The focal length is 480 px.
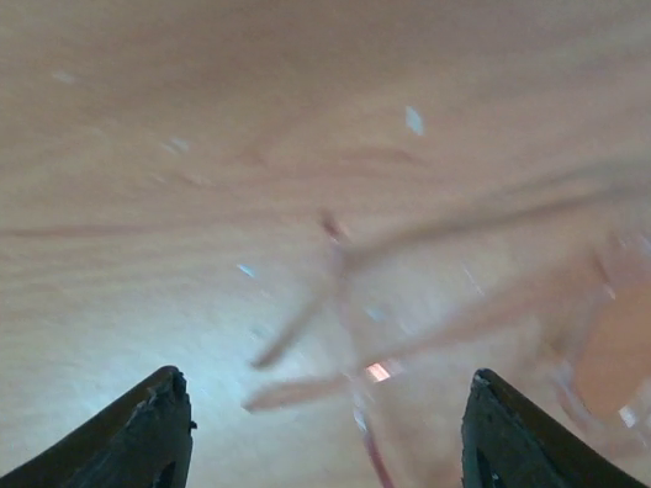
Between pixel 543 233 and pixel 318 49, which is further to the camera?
pixel 543 233

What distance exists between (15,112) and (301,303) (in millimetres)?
112

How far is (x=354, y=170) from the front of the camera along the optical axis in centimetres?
16.0

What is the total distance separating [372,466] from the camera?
198 mm

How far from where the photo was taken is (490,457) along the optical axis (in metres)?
0.083

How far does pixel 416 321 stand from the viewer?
179 millimetres

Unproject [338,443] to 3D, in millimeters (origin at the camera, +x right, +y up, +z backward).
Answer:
(5, -78, -193)

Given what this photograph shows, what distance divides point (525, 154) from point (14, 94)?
0.166 meters

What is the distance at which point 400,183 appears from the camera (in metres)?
0.162

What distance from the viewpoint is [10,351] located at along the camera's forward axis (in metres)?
0.172

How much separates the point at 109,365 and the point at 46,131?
8.5 centimetres

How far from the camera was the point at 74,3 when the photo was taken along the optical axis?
13.9cm

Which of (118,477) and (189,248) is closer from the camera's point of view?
(118,477)

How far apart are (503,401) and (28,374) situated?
0.555ft

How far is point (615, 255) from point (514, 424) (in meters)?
0.132

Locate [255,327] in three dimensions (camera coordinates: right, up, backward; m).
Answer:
(-0.025, -0.030, -0.175)

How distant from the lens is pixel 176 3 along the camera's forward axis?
141 millimetres

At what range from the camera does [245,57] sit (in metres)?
0.147

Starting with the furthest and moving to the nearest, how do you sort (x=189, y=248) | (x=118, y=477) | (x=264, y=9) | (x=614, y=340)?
(x=614, y=340) > (x=189, y=248) > (x=264, y=9) > (x=118, y=477)

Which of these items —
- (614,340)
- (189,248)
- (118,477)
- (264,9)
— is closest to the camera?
(118,477)

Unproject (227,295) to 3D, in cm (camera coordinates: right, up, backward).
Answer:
(-3.5, -1.8, -17.1)

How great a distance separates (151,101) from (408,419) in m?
0.150

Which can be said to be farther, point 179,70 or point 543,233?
point 543,233
